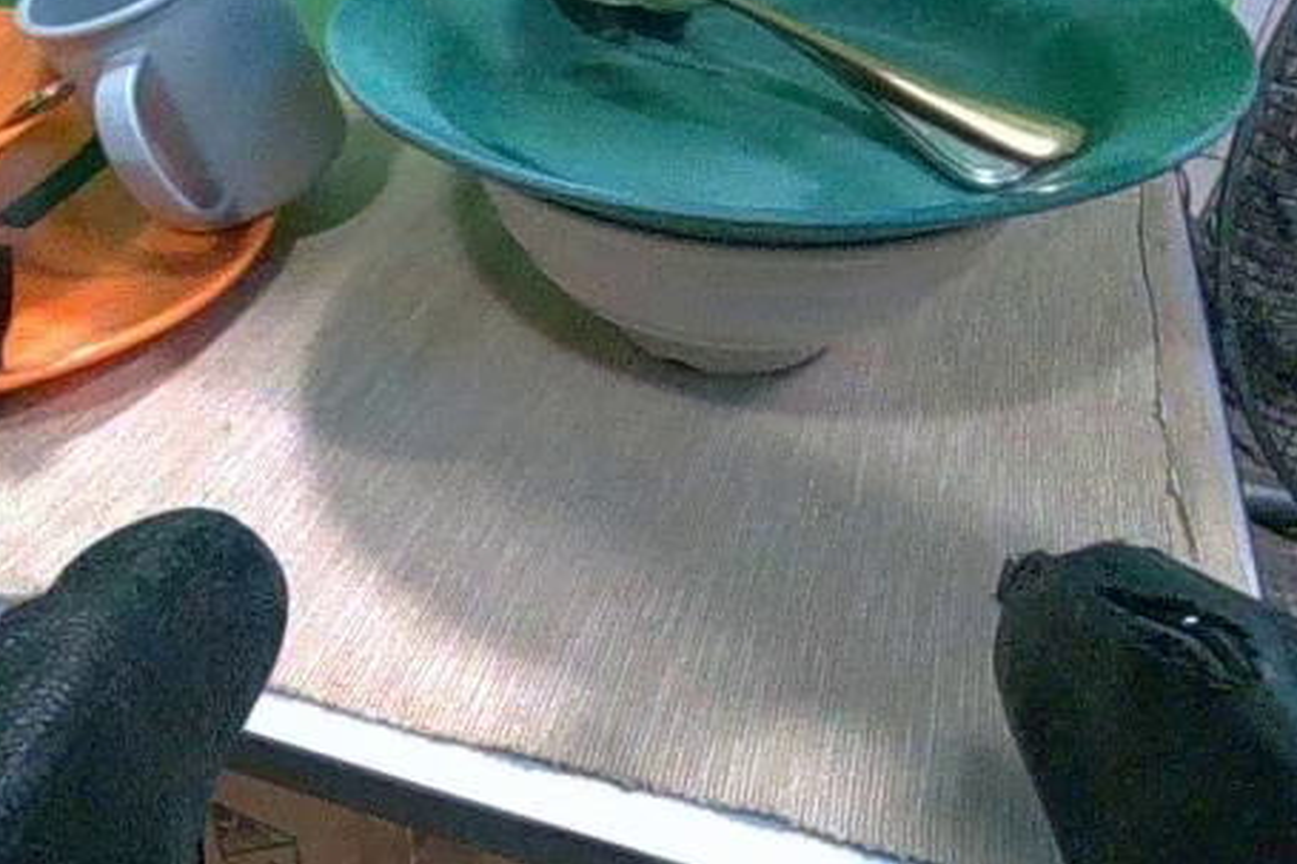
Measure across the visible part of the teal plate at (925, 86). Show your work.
Real size: about 18.5 cm
Opposite edges: (342, 81), (1252, 90)
Size in pixels = sqrt((1252 - 342)^2 + (90 - 81)^2) = 910 px
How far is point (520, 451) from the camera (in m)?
0.282
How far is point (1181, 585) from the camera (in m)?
0.080
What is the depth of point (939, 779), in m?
0.209
